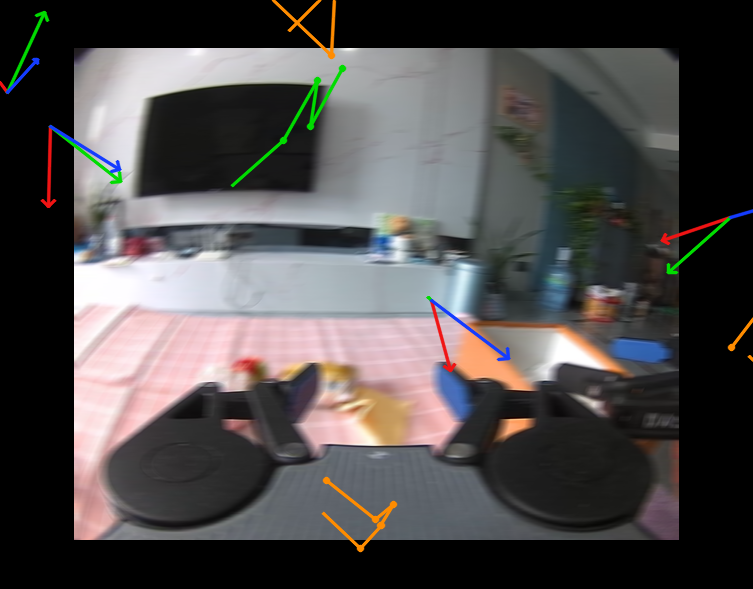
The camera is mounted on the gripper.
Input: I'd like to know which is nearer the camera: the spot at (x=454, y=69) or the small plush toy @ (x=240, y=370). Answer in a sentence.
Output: The nearer to the camera, of the spot at (x=454, y=69) and the small plush toy @ (x=240, y=370), is the small plush toy @ (x=240, y=370).
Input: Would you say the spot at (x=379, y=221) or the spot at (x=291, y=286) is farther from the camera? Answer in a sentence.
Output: Comparing the spot at (x=291, y=286) and the spot at (x=379, y=221), the more distant object is the spot at (x=379, y=221).
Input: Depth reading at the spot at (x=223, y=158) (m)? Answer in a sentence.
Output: From where the picture was taken, the spot at (x=223, y=158) is about 1.29 m away.
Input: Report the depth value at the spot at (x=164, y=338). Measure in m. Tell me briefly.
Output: The spot at (x=164, y=338) is at a depth of 0.44 m.
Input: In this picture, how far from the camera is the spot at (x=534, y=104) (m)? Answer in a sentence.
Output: Looking through the camera, the spot at (x=534, y=104) is about 1.71 m away.
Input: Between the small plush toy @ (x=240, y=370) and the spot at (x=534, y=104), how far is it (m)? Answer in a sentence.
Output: A straight line from the spot at (x=534, y=104) to the small plush toy @ (x=240, y=370) would be 2.73 m long.
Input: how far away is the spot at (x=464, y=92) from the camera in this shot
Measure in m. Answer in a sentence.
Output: From where the picture was taken, the spot at (x=464, y=92) is about 1.56 m away.
